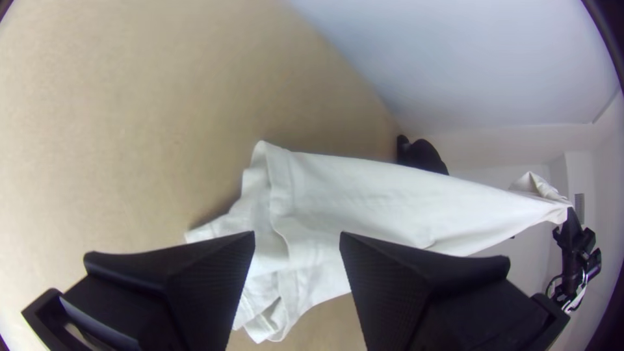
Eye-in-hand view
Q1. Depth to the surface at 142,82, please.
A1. roughly 12.8 centimeters

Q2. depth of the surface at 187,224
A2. roughly 15.7 centimeters

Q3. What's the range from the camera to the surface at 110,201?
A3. roughly 11.1 centimeters

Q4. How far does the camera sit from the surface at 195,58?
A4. roughly 16.3 centimeters

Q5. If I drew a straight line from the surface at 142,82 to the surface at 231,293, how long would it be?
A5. roughly 15.7 centimeters

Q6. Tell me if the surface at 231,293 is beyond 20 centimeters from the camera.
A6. no

